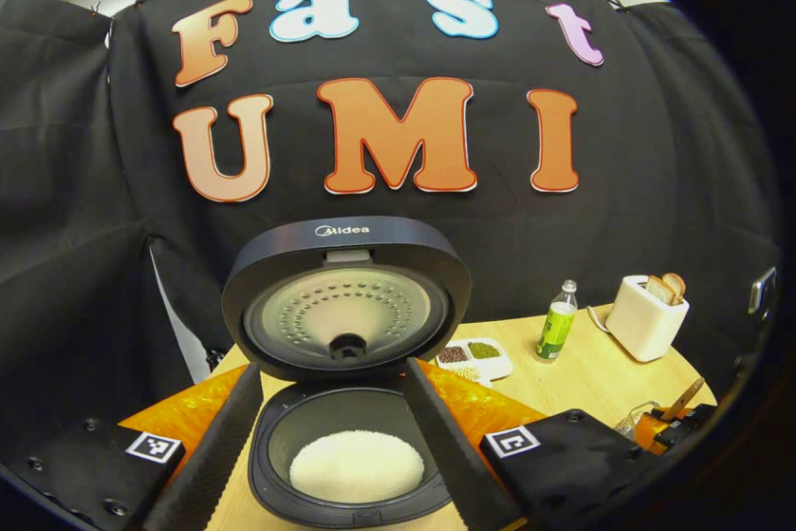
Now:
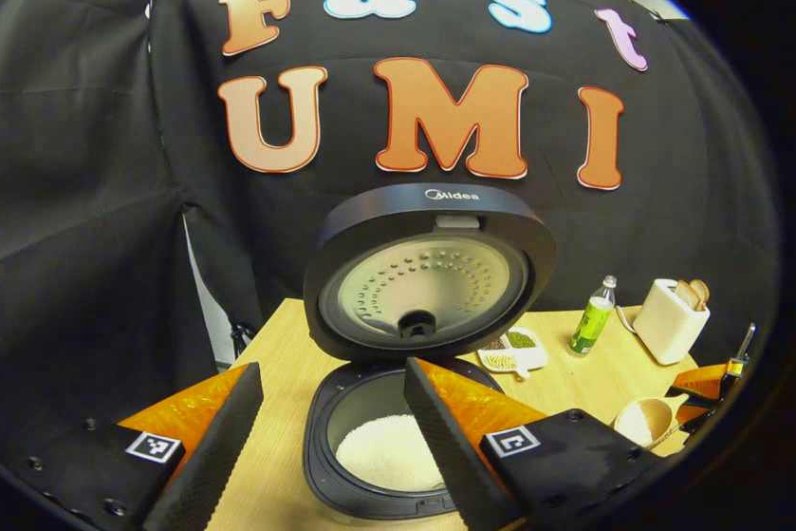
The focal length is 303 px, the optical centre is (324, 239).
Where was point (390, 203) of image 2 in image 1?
[282, 242]
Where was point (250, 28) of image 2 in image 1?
[201, 58]
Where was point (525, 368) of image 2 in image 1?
[487, 378]
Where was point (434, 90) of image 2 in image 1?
[377, 110]
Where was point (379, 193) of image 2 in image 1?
[276, 232]
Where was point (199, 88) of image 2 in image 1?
[157, 120]
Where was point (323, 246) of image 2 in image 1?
[231, 281]
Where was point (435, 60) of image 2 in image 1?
[378, 78]
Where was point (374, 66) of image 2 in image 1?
[318, 89]
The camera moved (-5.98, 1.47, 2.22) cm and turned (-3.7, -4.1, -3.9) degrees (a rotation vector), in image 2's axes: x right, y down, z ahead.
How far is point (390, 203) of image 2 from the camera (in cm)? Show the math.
Same point in image 1: (282, 242)
Lens distortion: small
Corrected for the turn = (282, 242) rotated by (3.7, 4.1, 3.9) degrees = (304, 220)
Shift in x = 304 − 390 = -86 px
Pixels from centre = 304 − 324 = -20 px
Depth = (focal length × move right − pixels from centre × move ahead) ÷ shift = (303 × (-5.98) − (-20) × 2.22) ÷ (-86) = (-1811.94 − (-44.4)) ÷ (-86) = -1767.54 ÷ (-86) = 20.6 cm
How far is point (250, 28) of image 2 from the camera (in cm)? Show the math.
Same point in image 1: (201, 58)
Lens distortion: too large to triangulate
Depth by eye ≈ 65.4 cm
